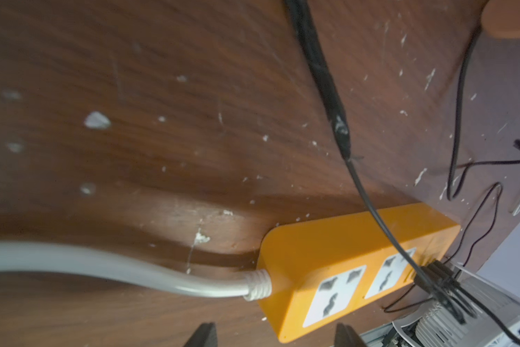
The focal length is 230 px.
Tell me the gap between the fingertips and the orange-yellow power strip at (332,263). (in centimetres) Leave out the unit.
3.7
